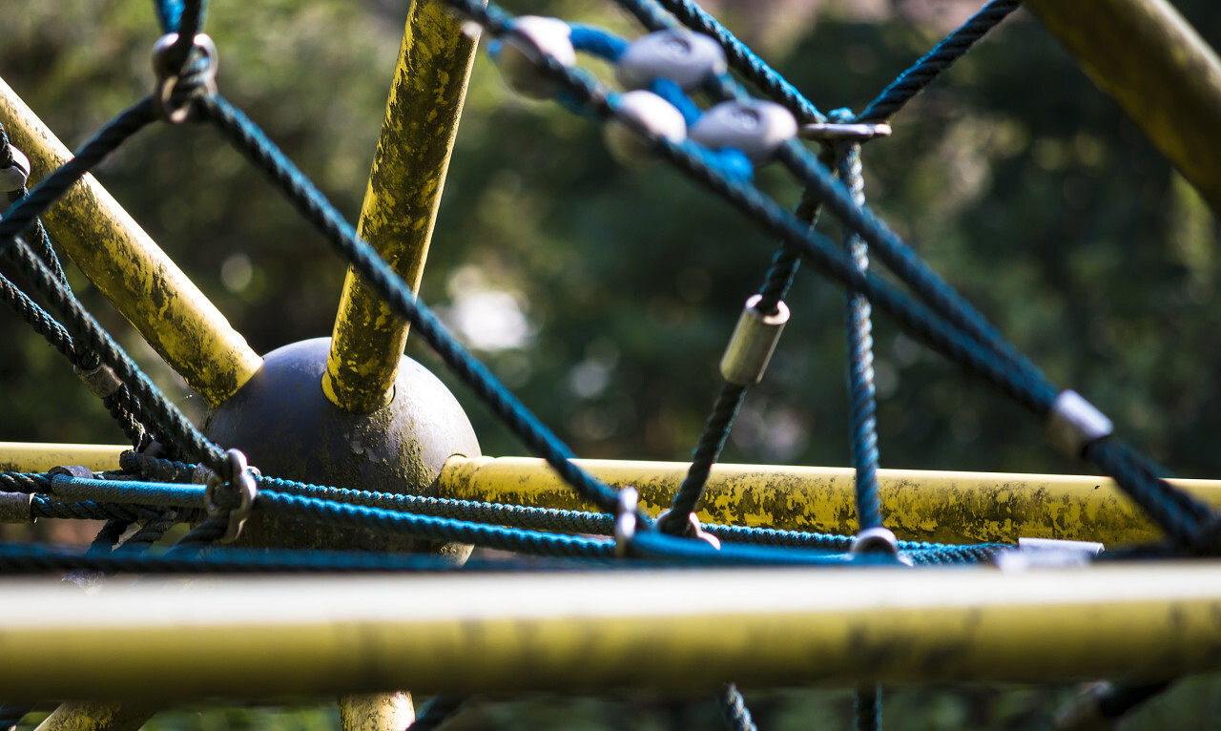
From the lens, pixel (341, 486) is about 1.31 m away.
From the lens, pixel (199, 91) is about 0.96 m away.
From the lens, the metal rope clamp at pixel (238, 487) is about 1.17 m away.
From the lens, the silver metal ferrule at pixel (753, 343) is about 1.02 m away.
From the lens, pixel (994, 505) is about 1.22 m away.
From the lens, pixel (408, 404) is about 1.35 m away.
